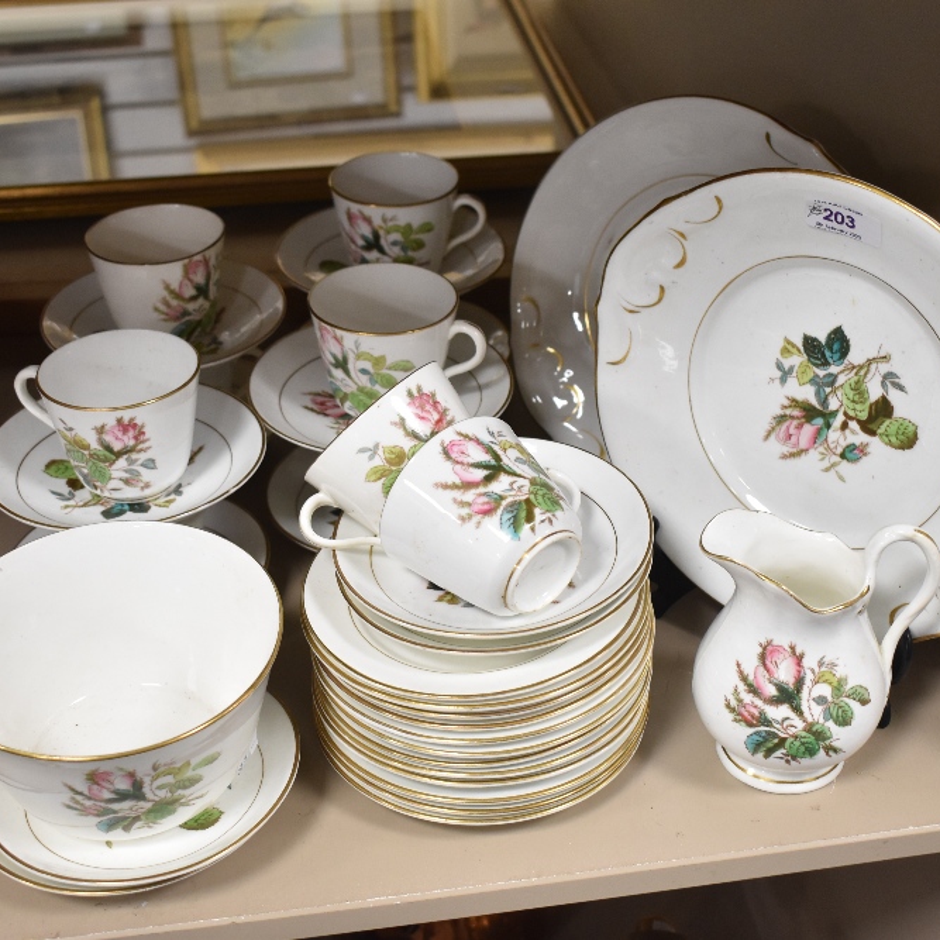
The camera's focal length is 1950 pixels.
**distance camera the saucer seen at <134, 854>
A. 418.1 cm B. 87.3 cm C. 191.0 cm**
B.

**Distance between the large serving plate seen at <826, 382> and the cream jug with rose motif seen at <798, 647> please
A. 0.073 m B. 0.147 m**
B.

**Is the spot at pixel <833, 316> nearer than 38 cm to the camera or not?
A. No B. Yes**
A.

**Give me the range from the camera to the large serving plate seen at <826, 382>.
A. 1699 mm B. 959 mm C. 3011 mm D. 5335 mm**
B.

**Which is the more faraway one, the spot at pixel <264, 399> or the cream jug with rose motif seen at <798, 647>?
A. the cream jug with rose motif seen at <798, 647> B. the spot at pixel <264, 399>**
B.

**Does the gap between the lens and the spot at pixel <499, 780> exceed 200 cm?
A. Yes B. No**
B.

